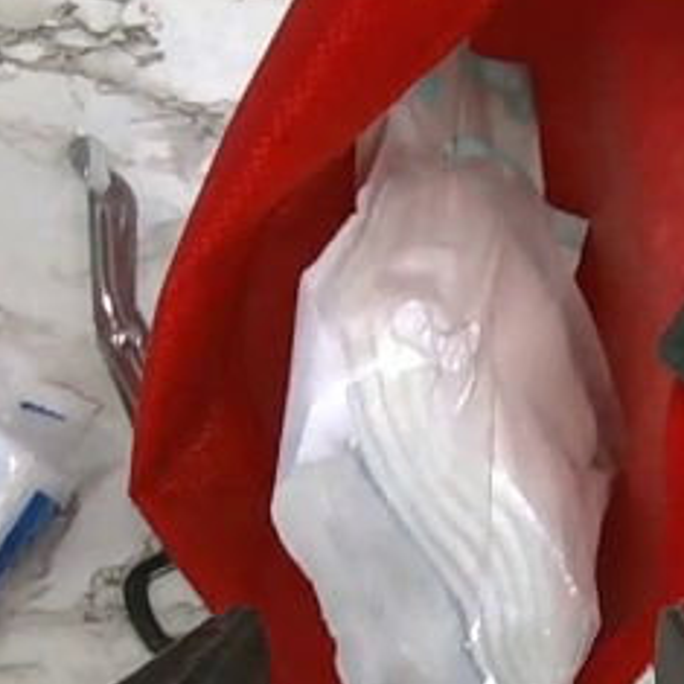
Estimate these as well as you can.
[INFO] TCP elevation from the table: 19.9 centimeters
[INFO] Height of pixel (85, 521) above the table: 0.0 centimeters
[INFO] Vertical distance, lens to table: 33.0 centimeters
